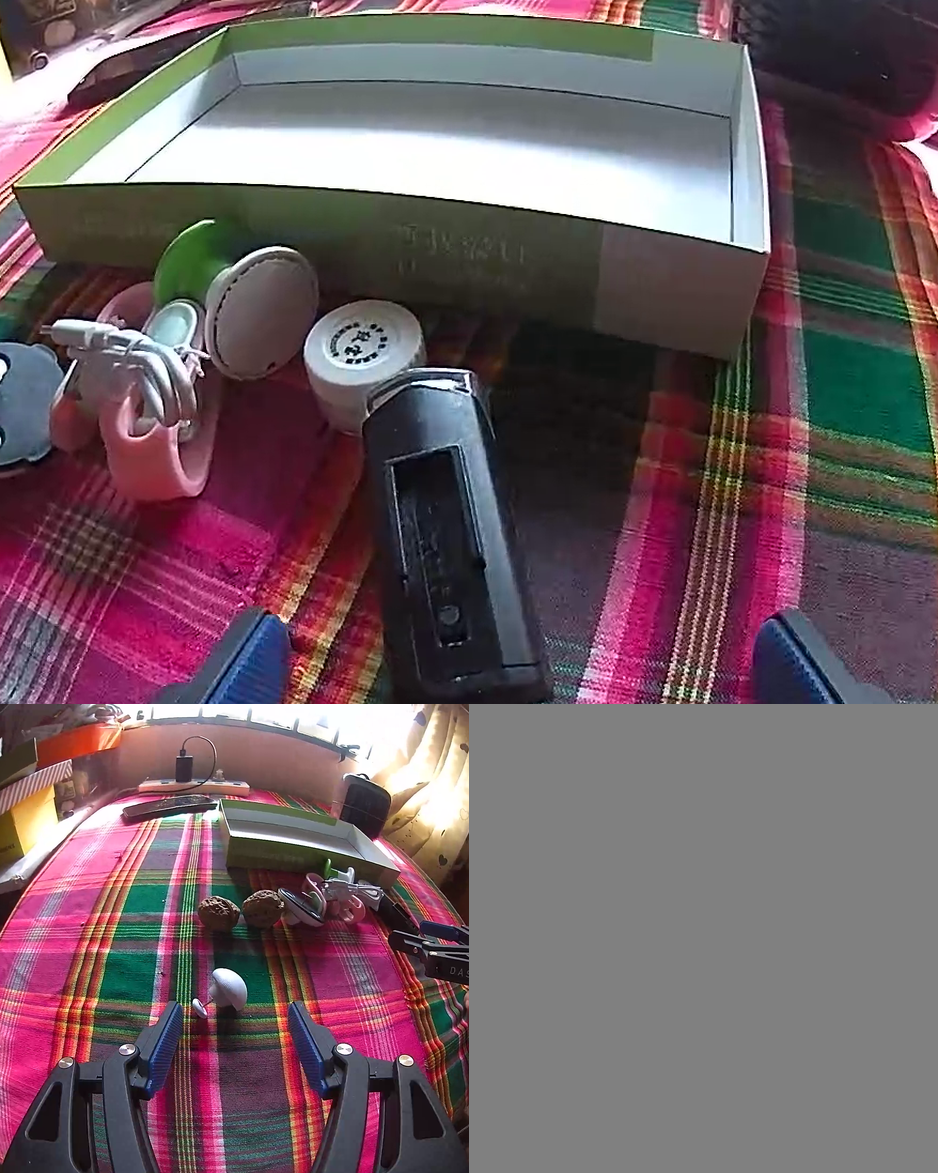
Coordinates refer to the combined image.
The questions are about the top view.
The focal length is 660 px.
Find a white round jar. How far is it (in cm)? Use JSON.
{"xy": [366, 356], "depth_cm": 13.7}
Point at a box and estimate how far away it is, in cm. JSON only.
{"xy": [350, 227], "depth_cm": 15.4}
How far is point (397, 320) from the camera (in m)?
0.143
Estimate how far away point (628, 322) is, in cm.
15.8
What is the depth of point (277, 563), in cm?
12.8
